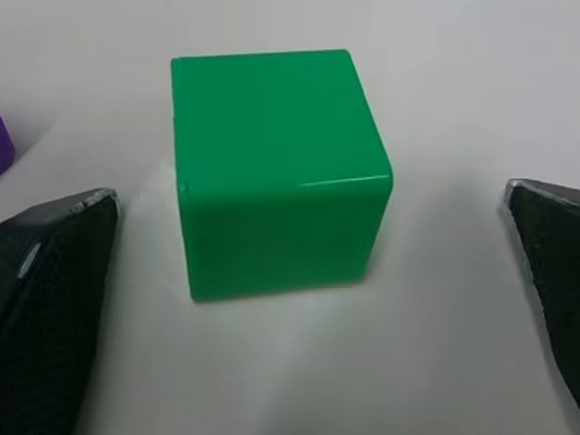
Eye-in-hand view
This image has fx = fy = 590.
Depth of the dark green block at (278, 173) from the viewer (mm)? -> 80 millimeters
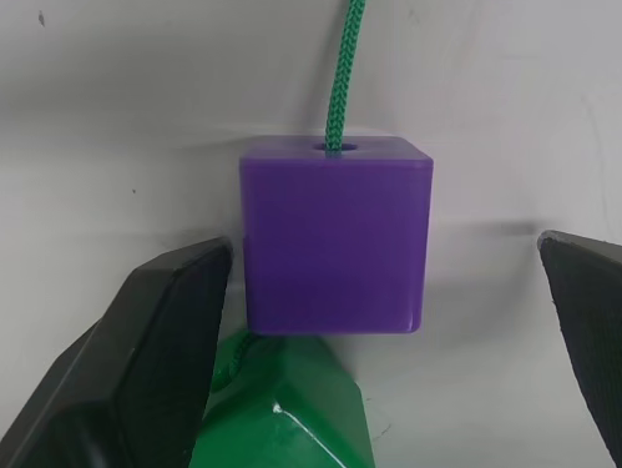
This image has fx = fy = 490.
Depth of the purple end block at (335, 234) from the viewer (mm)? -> 81 millimeters
